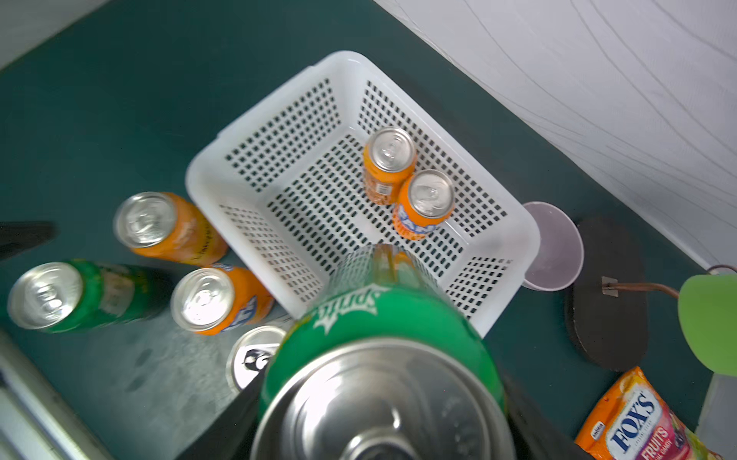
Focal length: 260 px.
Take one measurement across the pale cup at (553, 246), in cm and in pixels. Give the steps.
True span: about 11.3 cm
Opposite edges: (553, 205), (553, 291)
Span in the image = 291 - 205 = 86 px
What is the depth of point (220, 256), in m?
0.353
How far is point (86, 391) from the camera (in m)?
0.315
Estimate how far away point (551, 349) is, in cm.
38.6
